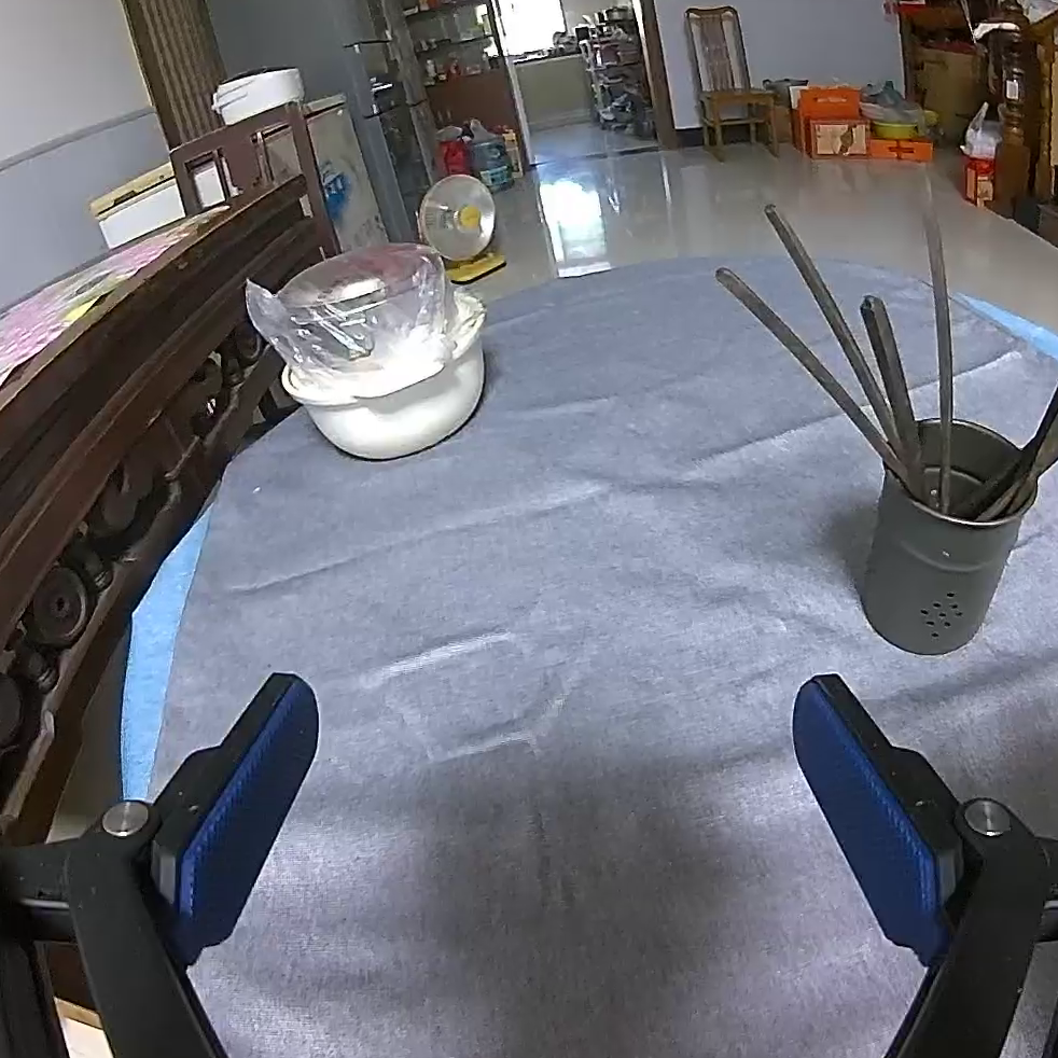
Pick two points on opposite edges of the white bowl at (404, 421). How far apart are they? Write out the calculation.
Physical size ≈ 14.7 cm
Edge pixels: (311, 418), (482, 386)
Size in the image = √((482 - 311)² + (418 - 386)²) = 174 px
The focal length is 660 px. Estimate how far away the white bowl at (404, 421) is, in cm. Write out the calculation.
Distance = focal length · physical size / size in the image = 660 · 14.7 / 174 = 55.8 cm
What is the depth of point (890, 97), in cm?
343.3
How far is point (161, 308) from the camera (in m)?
0.540
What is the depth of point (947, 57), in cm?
308.0
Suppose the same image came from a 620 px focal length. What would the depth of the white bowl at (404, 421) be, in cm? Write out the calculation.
Distance = focal length · physical size / size in the image = 620 · 14.7 / 174 = 52.4 cm
